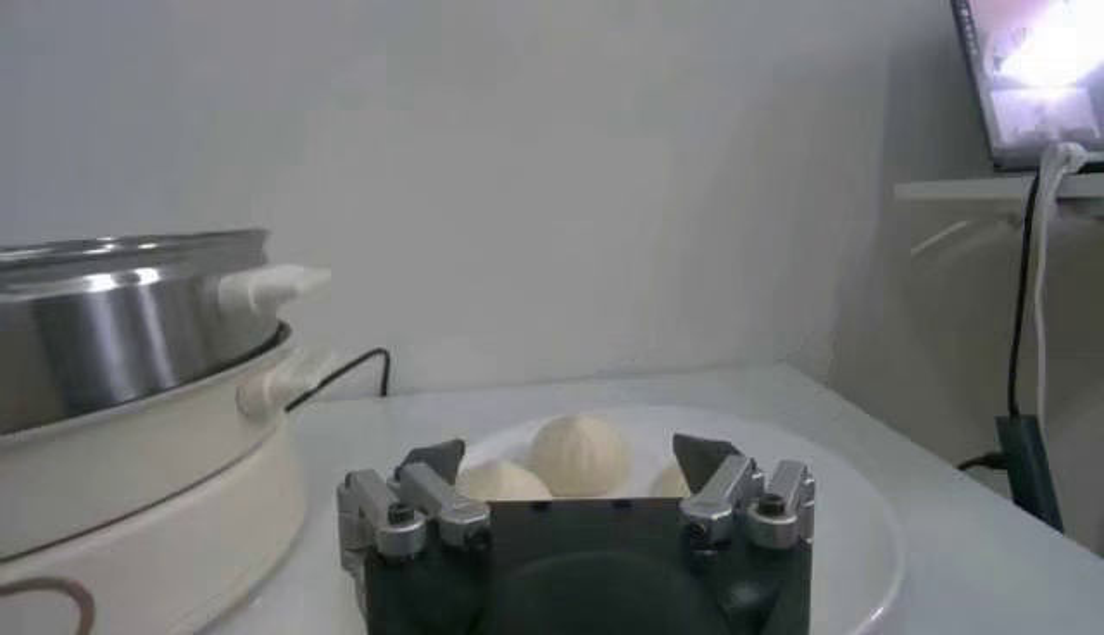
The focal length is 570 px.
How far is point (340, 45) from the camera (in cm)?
61.0
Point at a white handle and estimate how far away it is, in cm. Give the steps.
Position in the image: (259, 290)
Edge pixels: (271, 265), (277, 310)
Size in the image = √((277 − 271)² + (310 − 265)²) = 45 px
Real size ≈ 2.7 cm
Depth = focal length × real size / size in the image = 570 × 2.7 / 45 = 34.2 cm
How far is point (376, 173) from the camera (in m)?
0.640
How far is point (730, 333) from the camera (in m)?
0.711
